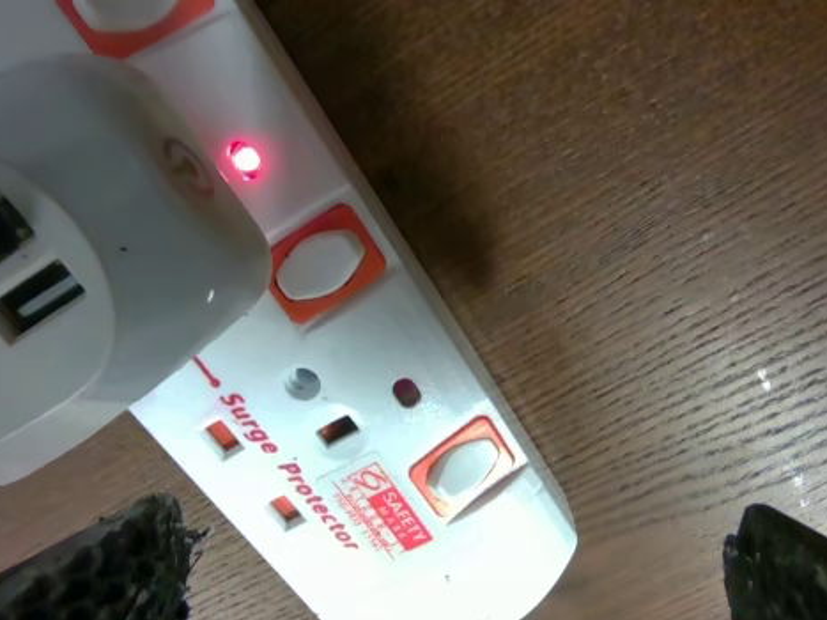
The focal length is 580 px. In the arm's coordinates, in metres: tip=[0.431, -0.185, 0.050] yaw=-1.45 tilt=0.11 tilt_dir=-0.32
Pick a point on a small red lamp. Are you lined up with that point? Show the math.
Small red lamp: at (243, 160)
Where the gripper would land: (457, 430)
Error right in the image ≈ -0.038 m
Error up in the image ≈ 0.057 m
Image right, in the arm's axes = (cos(yaw), sin(yaw)) = (cos(-1.45), sin(-1.45)) = (0.121, -0.993)
Image up, in the arm's axes = (-sin(yaw), cos(yaw)) = (0.993, 0.121)
Move = error right × image right + error up × image up = -0.038 × (0.121, -0.993) + 0.057 × (0.993, 0.121) = (0.052, 0.045) m
Target = tip + move = (0.431, -0.185) + (0.052, 0.045) = (0.483, -0.140) m
Distance to move = √(0.052² + 0.045²) = 0.069 m
Lined up (within 0.02 m)? 0.069 ≥ 0.02, so no
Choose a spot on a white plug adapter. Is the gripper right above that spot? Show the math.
White plug adapter: at (25, 303)
Where the gripper would land: (457, 430)
Error right in the image ≈ -0.059 m
Error up in the image ≈ 0.040 m
Image right, in the arm's axes = (cos(yaw), sin(yaw)) = (cos(-1.45), sin(-1.45)) = (0.121, -0.993)
Image up, in the arm's axes = (-sin(yaw), cos(yaw)) = (0.993, 0.121)
Move = error right × image right + error up × image up = -0.059 × (0.121, -0.993) + 0.040 × (0.993, 0.121) = (0.033, 0.063) m
Target = tip + move = (0.431, -0.185) + (0.033, 0.063) = (0.464, -0.122) m
Distance to move = √(0.033² + 0.063²) = 0.071 m
Lined up (within 0.02 m)? 0.071 ≥ 0.02, so no
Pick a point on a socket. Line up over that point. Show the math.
Socket: at (432, 408)
Where the gripper would land: (457, 430)
Error right in the image ≈ -0.005 m
Error up in the image ≈ 0.006 m
Image right, in the arm's axes = (cos(yaw), sin(yaw)) = (cos(-1.45), sin(-1.45)) = (0.121, -0.993)
Image up, in the arm's axes = (-sin(yaw), cos(yaw)) = (0.993, 0.121)
Move = error right × image right + error up × image up = -0.005 × (0.121, -0.993) + 0.006 × (0.993, 0.121) = (0.005, 0.006) m
Target = tip + move = (0.431, -0.185) + (0.005, 0.006) = (0.436, -0.179) m
Distance to move = √(0.005² + 0.006²) = 0.008 m
Lined up before moving (within 0.02 m)? 0.008 < 0.02, so yes
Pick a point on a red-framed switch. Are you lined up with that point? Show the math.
Red-framed switch: at (319, 266)
Where the gripper would land: (457, 430)
Error right in the image ≈ -0.027 m
Error up in the image ≈ 0.037 m
Image right, in the arm's axes = (cos(yaw), sin(yaw)) = (cos(-1.45), sin(-1.45)) = (0.121, -0.993)
Image up, in the arm's axes = (-sin(yaw), cos(yaw)) = (0.993, 0.121)
Move = error right × image right + error up × image up = -0.027 × (0.121, -0.993) + 0.037 × (0.993, 0.121) = (0.033, 0.031) m
Target = tip + move = (0.431, -0.185) + (0.033, 0.031) = (0.464, -0.154) m
Distance to move = √(0.033² + 0.031²) = 0.045 m
Lined up (within 0.02 m)? 0.045 ≥ 0.02, so no
